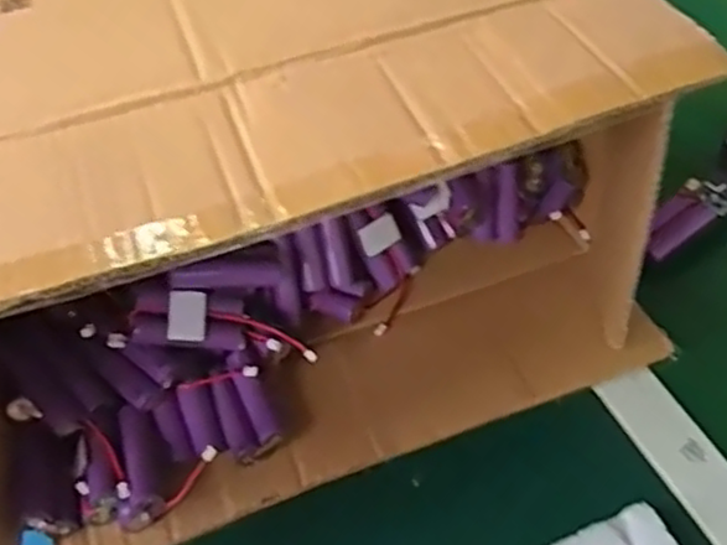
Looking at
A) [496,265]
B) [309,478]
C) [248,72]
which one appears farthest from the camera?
[496,265]

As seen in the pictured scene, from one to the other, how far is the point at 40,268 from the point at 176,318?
0.548ft

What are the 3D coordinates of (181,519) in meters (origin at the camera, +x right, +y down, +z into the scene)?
(-0.103, 0.143, 0.474)

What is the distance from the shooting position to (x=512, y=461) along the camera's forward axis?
0.477 m

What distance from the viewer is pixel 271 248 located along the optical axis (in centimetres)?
53.1

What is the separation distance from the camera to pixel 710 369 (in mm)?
516

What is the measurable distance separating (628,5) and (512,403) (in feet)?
0.809

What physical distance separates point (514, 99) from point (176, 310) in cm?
23.9

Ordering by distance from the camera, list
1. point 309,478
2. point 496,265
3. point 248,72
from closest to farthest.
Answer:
point 248,72 < point 309,478 < point 496,265

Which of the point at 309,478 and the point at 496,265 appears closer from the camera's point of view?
the point at 309,478

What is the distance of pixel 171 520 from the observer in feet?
1.558

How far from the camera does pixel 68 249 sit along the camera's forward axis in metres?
0.331

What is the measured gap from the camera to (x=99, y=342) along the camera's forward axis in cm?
48.5

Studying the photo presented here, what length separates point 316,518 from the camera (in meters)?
0.469

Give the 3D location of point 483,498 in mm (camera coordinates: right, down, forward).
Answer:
(71, 131, 461)

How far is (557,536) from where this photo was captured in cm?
43.7

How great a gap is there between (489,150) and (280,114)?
0.336 ft

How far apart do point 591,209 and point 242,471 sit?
1.016ft

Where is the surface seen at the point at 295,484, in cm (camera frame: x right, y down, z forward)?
(-3.8, 12.5, 47.7)

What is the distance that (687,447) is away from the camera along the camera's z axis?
0.478m

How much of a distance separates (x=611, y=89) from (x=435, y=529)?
257mm

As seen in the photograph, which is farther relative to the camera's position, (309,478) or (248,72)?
(309,478)
